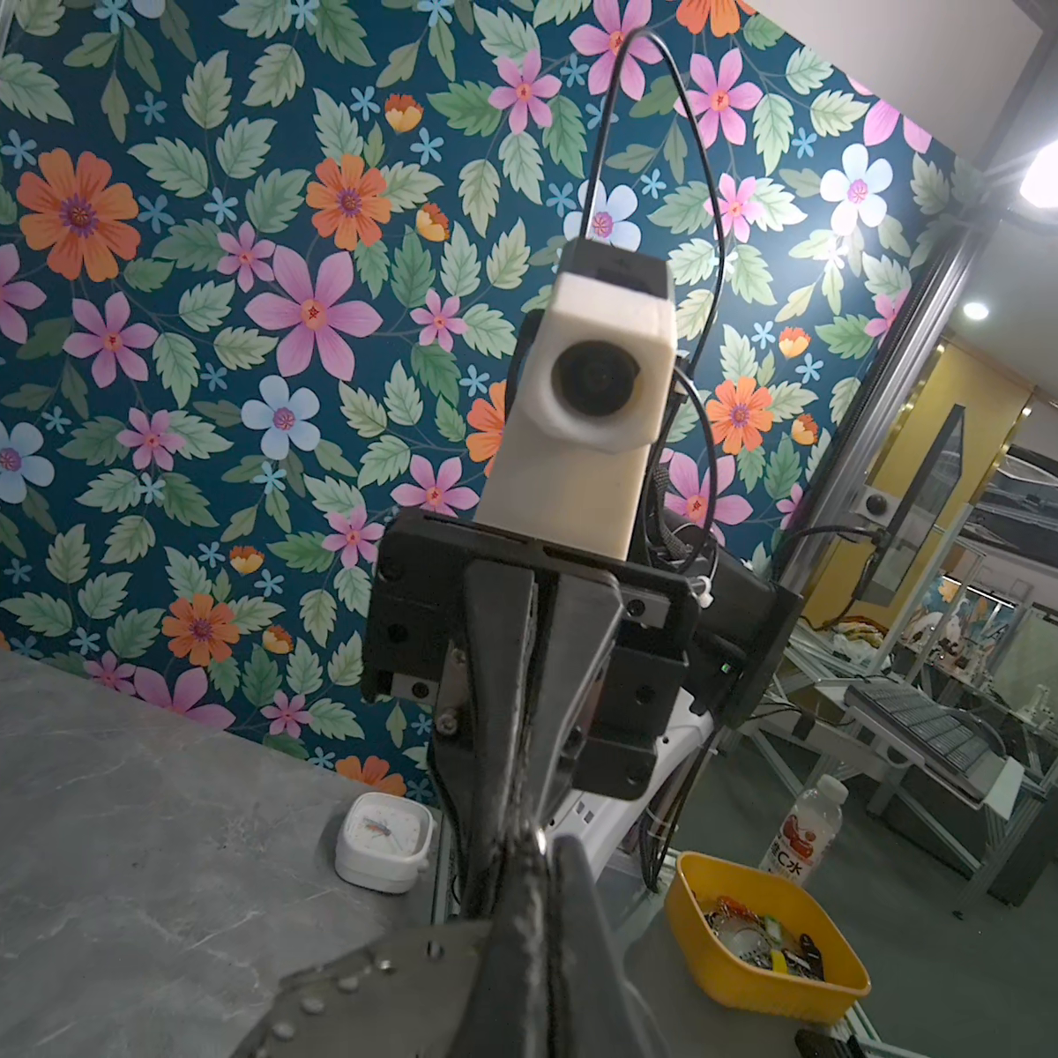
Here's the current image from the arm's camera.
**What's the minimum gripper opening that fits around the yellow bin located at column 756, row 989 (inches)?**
10.3in.

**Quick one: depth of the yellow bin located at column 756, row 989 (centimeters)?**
64.9cm.

